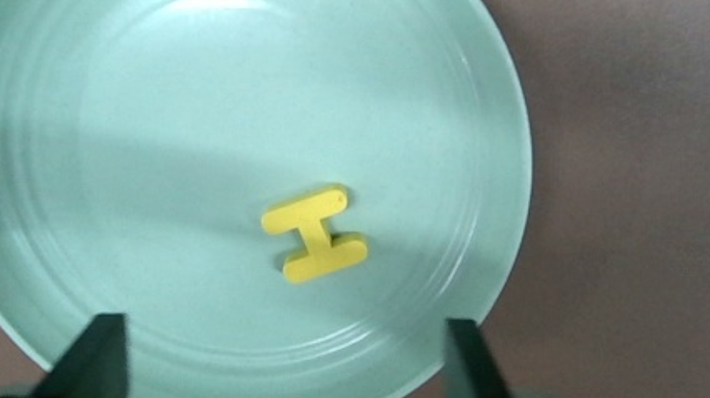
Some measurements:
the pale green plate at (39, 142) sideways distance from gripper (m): left: 0.095
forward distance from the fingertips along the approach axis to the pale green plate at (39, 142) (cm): 7.5
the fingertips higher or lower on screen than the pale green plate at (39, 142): lower
